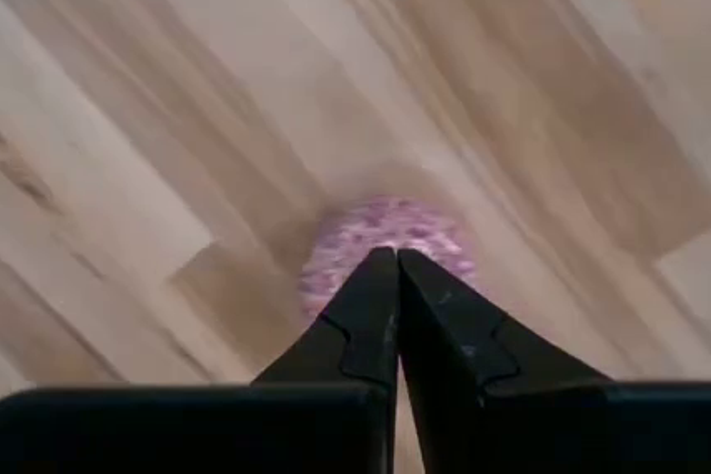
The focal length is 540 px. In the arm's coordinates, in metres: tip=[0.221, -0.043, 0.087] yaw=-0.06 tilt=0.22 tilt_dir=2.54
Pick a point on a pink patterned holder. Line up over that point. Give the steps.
Pink patterned holder: pixel (387, 222)
Going straight down, the gripper lands at: (432, 159)
Error right in the image ~ -0.016 m
Error up in the image ~ -0.024 m
Image right, in the arm's axes = (cos(yaw), sin(yaw)) = (cos(-0.06), sin(-0.06)) = (0.998, -0.060)
Image up, in the arm's axes = (-sin(yaw), cos(yaw)) = (0.060, 0.998)
Move = error right * image right + error up * image up = -0.016 * (0.998, -0.060) + (-0.024) * (0.060, 0.998) = (-0.017, -0.023) m
Goal = tip + move = (0.221, -0.043) + (-0.017, -0.023) = (0.204, -0.066) m
Length of the move = sqrt((-0.017)**2 + (-0.023)**2) = 0.029 m
Already lined up (within 0.02 m)? 0.029 >= 0.02, so no
